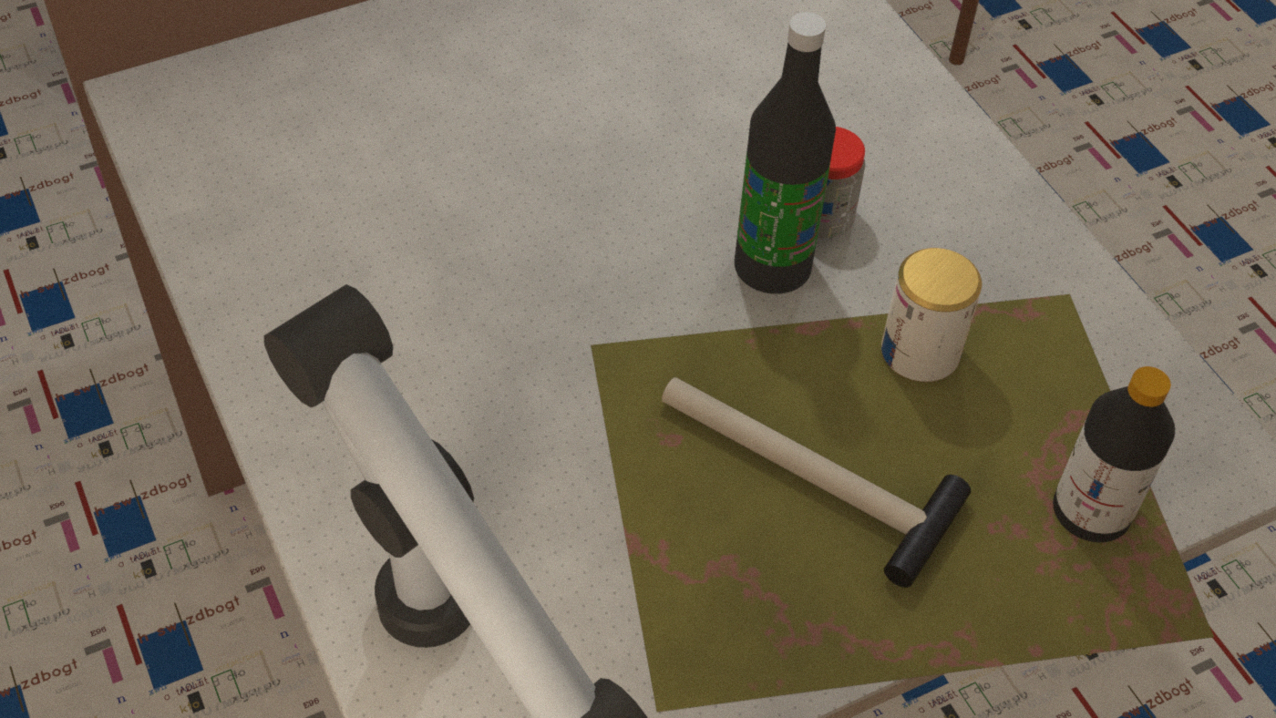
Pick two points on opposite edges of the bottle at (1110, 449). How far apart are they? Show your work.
True size: about 6.7 cm
Endpoints: (1080, 434), (1157, 472)
Apparent size = sqrt((1157 - 1080)^2 + (472 - 434)^2) = 86 px
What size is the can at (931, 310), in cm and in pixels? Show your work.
True size: about 12.5 cm
Endpoints: (914, 380), (947, 249)
Apparent size = sqrt((947 - 914)^2 + (380 - 249)^2) = 135 px
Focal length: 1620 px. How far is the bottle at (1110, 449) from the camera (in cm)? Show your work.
Depth = focal length * true size / apparent size = 1620 * 6.7 / 86 = 126.2 cm
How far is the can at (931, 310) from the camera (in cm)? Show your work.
Depth = focal length * true size / apparent size = 1620 * 12.5 / 135 = 150.0 cm
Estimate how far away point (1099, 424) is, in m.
1.30
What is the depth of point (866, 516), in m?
1.40
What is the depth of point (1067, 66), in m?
2.95
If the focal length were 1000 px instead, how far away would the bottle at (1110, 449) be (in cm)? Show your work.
Depth = focal length * true size / apparent size = 1000 * 6.7 / 86 = 77.9 cm
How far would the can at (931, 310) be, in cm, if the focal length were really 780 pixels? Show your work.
Depth = focal length * true size / apparent size = 780 * 12.5 / 135 = 72.2 cm
